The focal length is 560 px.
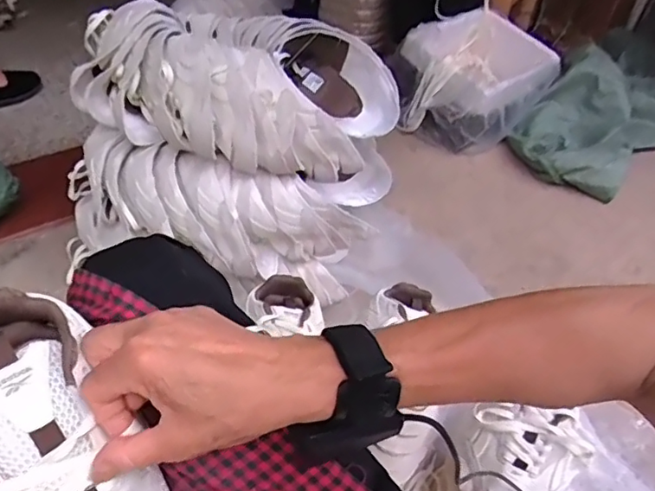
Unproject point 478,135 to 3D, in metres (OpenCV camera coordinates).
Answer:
(0.328, -0.236, 1.286)

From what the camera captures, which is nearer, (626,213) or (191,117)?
(191,117)

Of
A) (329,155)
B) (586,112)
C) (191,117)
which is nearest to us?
(191,117)

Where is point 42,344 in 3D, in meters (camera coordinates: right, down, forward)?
(-0.172, 0.060, 0.326)

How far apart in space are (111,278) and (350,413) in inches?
7.64

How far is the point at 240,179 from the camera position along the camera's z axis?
2.573 ft

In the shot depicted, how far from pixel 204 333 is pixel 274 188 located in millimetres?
515

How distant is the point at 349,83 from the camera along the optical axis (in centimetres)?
91.0

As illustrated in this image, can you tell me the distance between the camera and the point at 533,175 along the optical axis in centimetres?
132.2

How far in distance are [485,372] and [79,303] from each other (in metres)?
0.278

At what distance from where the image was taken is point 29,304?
0.343 m

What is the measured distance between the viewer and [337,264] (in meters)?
1.035

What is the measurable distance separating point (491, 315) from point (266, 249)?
0.589 metres

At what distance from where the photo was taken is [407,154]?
4.340ft

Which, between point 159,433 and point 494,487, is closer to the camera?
point 159,433

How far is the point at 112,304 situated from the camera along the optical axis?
375 mm

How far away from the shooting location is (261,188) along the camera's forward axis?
800mm

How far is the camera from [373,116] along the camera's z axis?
89.3cm

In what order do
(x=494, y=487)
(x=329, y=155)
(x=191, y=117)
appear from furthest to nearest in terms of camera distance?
(x=329, y=155) → (x=191, y=117) → (x=494, y=487)

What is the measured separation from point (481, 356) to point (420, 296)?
0.507 meters

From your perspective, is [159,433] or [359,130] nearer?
[159,433]

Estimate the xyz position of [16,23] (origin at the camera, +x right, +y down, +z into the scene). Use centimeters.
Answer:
(-87.7, -61.9, 160.7)

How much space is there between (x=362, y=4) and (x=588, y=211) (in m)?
0.721
